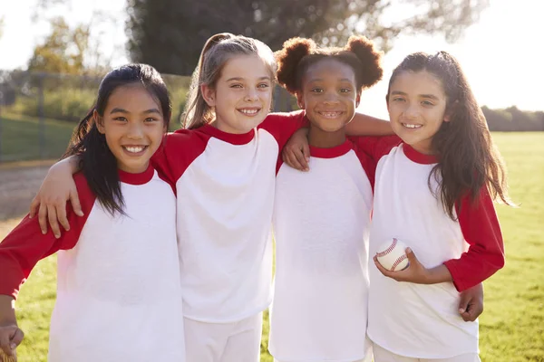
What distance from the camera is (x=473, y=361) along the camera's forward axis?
2.45 metres

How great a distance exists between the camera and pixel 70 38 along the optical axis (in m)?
28.9

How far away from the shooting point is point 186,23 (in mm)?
18875

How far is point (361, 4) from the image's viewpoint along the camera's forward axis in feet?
62.3

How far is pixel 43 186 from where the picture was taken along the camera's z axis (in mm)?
2195

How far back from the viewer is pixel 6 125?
20.5m

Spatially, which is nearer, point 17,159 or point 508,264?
point 508,264

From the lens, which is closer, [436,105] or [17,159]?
[436,105]

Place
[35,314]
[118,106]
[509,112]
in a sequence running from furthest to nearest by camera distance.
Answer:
[509,112], [35,314], [118,106]

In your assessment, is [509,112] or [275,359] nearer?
[275,359]

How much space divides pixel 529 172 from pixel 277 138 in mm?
15986

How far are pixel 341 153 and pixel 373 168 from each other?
0.18m

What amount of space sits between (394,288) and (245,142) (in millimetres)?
969

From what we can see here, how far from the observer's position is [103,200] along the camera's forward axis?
2.22m

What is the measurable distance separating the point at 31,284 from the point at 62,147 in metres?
12.5

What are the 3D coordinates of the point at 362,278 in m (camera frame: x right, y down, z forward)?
(0.44, 0.47, 2.73)

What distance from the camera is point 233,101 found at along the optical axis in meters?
2.66

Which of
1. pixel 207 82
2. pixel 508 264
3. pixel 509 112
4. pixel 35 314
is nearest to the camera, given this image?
pixel 207 82

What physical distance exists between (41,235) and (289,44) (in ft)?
5.46

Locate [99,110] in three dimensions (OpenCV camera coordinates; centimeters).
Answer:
(-74, -30, 242)

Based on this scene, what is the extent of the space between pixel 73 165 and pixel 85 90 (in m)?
17.2

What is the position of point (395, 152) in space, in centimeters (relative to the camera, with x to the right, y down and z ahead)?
(58, -13, 266)

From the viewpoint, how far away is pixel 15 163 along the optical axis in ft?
50.0
